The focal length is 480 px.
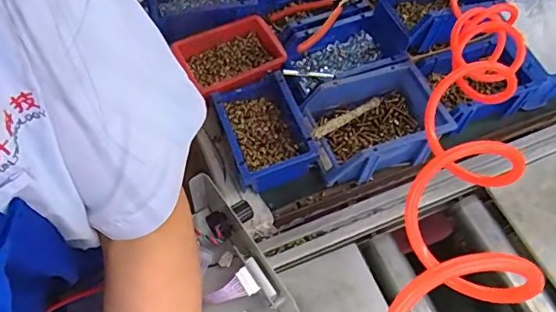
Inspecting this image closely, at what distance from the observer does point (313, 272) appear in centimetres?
62.4

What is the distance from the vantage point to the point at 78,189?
0.284 meters

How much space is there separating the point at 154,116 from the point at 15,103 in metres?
0.101

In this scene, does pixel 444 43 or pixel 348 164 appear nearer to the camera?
pixel 348 164

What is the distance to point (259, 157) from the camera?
2.110 ft

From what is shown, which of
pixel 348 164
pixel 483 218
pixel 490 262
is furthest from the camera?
pixel 483 218

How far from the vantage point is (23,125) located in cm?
23.5

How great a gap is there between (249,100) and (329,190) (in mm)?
170

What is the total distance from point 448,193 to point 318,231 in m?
0.210

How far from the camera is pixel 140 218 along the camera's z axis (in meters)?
0.310

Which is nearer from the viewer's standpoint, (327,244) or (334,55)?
(327,244)

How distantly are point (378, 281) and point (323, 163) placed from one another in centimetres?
17.6

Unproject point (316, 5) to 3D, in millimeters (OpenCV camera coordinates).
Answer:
(61, -240, 768)

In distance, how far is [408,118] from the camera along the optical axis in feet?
2.289

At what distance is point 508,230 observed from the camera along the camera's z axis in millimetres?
680

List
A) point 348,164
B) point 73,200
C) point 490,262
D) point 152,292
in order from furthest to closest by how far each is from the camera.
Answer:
point 348,164
point 152,292
point 73,200
point 490,262

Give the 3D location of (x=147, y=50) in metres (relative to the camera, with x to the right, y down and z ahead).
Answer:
(-0.084, -0.068, 0.312)

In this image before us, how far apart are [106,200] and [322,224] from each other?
0.407 metres

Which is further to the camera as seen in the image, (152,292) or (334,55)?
(334,55)

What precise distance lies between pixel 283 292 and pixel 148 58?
0.699ft

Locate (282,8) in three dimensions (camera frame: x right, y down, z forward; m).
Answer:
(0.007, -0.240, 0.789)

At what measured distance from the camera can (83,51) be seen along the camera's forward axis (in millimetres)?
256

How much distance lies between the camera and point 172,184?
0.323m
